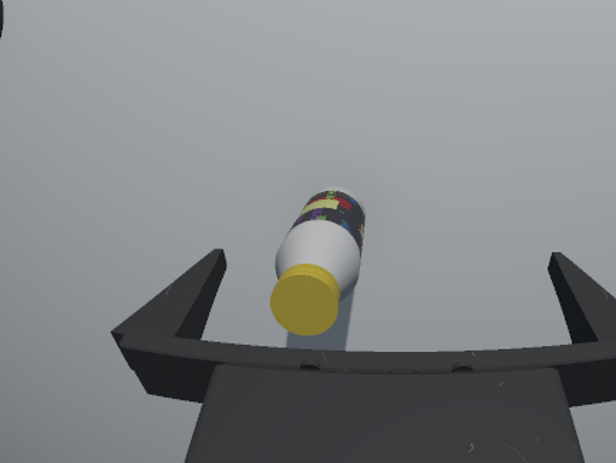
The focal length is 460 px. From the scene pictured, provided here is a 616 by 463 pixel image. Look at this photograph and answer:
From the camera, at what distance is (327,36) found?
294mm

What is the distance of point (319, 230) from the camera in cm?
23.1

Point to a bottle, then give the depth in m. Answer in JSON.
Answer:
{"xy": [319, 261], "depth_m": 0.212}

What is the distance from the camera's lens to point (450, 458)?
7.6 centimetres

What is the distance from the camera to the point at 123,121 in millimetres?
337

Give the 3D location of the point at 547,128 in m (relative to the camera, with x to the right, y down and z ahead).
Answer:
(0.170, -0.071, 0.288)

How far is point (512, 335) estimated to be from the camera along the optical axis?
342 millimetres

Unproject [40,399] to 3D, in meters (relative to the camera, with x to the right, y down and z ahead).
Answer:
(-0.319, 0.203, 0.457)

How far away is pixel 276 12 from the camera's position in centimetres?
29.4

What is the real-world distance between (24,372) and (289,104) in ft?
1.409

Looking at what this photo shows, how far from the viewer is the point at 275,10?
0.963 ft

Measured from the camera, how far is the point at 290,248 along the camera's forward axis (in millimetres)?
225
